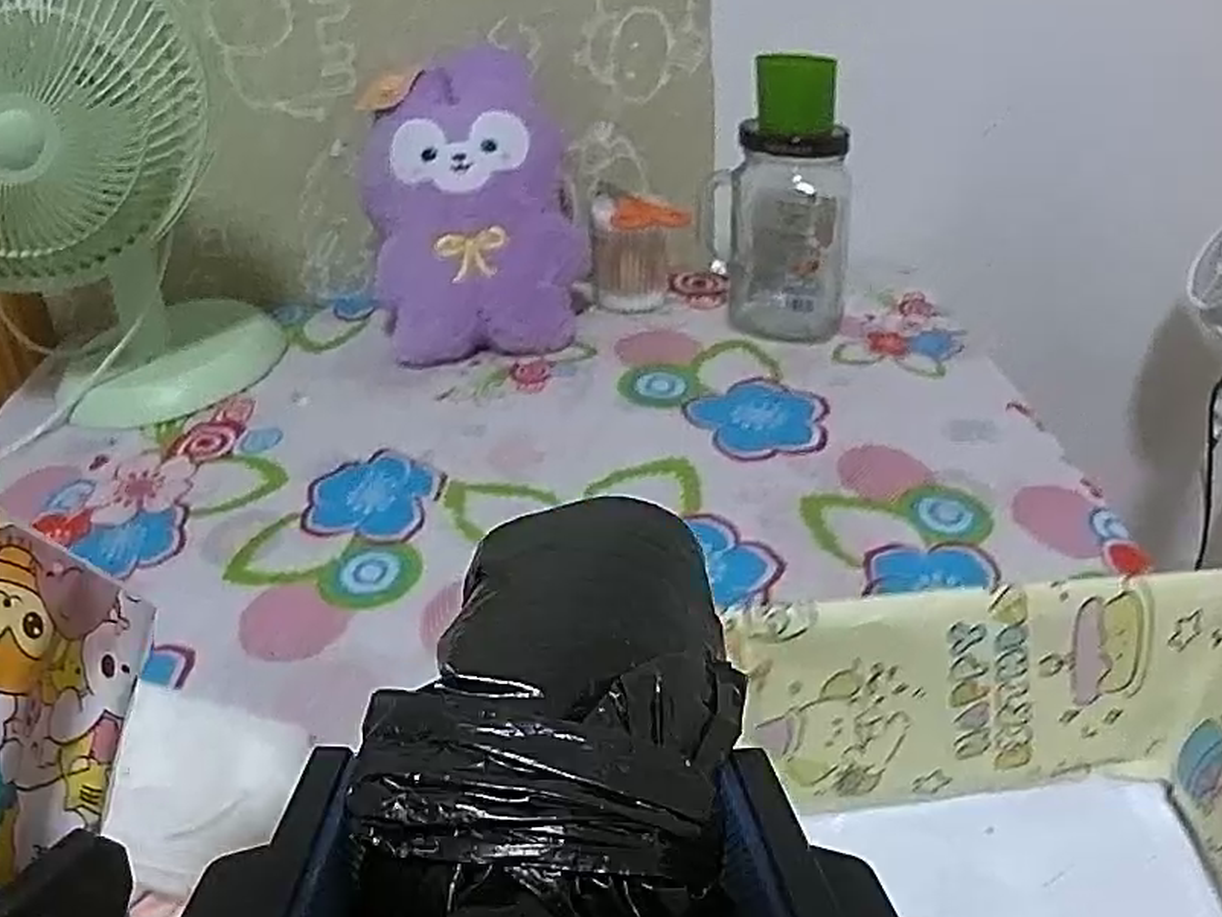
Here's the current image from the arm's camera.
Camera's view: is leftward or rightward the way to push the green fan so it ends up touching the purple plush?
Rightward
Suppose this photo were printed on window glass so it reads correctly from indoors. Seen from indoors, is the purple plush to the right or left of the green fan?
Right
